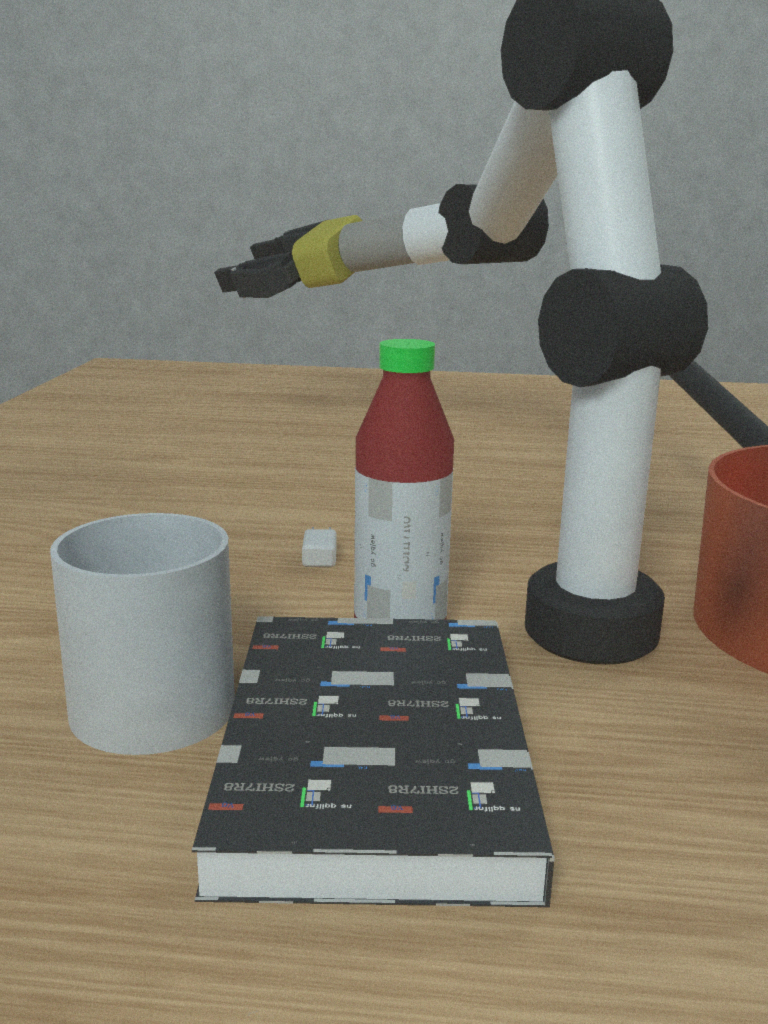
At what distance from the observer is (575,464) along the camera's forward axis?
535 mm

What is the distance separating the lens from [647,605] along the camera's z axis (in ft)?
1.787

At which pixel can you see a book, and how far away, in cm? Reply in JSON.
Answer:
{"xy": [374, 771], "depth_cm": 40.8}

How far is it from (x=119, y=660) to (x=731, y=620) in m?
0.341

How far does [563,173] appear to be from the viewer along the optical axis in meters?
0.507

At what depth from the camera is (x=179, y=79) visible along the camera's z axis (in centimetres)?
336.4

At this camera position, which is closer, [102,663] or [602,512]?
[102,663]

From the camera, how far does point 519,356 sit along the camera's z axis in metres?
3.787

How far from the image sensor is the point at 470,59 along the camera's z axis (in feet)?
11.193

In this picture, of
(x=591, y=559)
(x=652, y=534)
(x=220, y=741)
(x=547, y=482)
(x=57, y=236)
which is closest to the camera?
(x=220, y=741)

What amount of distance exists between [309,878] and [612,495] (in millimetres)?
267

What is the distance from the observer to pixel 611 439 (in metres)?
0.518

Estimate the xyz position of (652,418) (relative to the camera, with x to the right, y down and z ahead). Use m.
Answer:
(0.145, -0.051, 0.523)

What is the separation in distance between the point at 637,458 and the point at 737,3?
3.566 m

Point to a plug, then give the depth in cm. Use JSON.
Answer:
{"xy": [319, 548], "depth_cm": 66.7}

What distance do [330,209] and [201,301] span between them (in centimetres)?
58.9

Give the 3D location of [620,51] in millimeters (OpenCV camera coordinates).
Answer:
(118, -231, 484)

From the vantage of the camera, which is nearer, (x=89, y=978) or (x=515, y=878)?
(x=89, y=978)

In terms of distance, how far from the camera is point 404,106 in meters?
3.448
